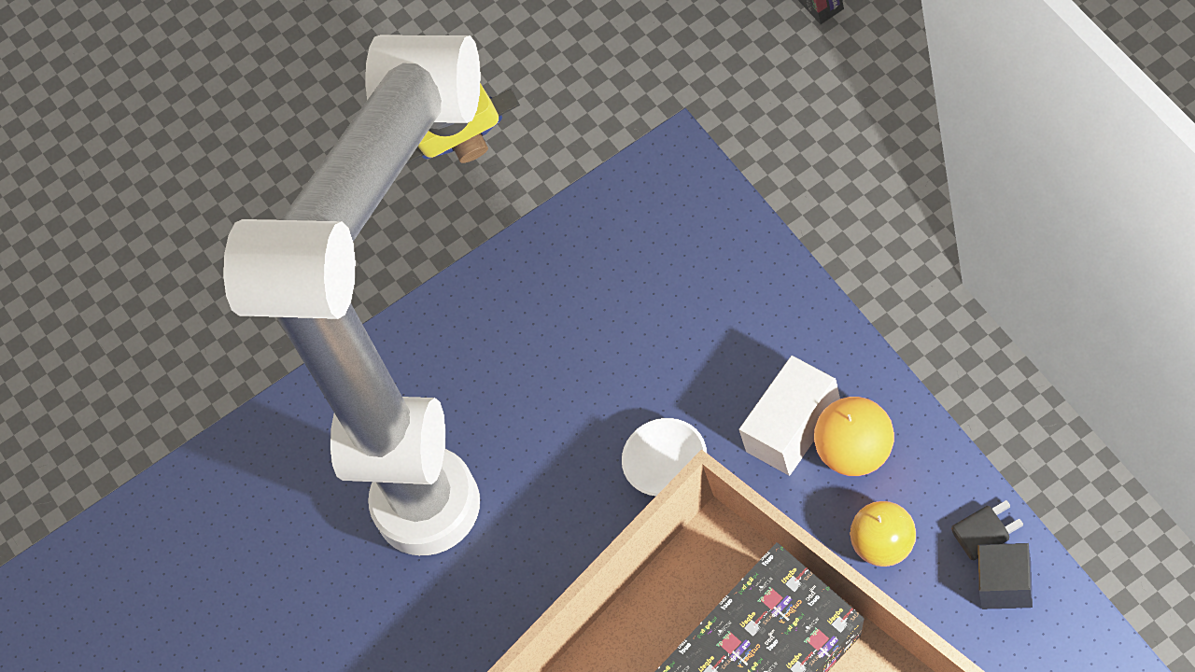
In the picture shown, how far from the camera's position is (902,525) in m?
2.472

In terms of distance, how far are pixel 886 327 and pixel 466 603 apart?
1048 mm

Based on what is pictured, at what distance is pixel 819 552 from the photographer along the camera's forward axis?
2447mm

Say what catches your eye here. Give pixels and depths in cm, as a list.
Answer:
- box (788, 415): 254.4 cm
- plug (983, 529): 248.7 cm

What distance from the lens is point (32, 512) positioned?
11.704ft

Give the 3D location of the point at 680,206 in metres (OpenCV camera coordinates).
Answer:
(0.083, -0.130, 2.733)

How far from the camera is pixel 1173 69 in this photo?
3.558 meters

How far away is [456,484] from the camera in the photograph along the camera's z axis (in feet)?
8.509

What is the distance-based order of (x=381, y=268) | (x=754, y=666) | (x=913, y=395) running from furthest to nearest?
(x=381, y=268)
(x=913, y=395)
(x=754, y=666)

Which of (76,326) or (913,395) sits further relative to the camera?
(76,326)

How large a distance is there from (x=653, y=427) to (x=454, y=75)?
406mm

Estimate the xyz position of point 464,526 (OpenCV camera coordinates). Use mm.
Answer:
(-127, 182, 2589)

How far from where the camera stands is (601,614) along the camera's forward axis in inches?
99.89

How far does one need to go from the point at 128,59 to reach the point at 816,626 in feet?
5.998

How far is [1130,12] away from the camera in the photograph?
3612 millimetres

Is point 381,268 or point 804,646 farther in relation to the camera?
point 381,268

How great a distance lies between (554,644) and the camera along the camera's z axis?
2499mm

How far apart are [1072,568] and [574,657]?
1.521 feet
